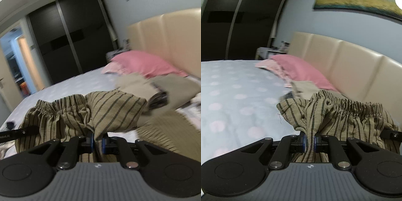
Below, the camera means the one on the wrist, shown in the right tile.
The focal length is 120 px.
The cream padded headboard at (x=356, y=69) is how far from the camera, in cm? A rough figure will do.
92
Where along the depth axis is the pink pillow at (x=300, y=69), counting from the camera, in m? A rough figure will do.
0.91
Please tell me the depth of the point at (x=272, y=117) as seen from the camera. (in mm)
523
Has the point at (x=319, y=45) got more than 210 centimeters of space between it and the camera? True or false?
false
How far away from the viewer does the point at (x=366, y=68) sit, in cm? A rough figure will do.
85
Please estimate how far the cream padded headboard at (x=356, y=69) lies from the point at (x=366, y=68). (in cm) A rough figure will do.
10
